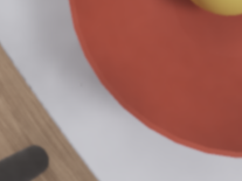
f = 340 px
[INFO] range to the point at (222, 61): 8.2 inches
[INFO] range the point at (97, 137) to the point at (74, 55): 2.3 inches
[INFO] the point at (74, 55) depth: 9.0 inches
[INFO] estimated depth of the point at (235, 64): 8.2 inches
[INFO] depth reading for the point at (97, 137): 9.0 inches
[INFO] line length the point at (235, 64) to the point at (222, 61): 0.3 inches
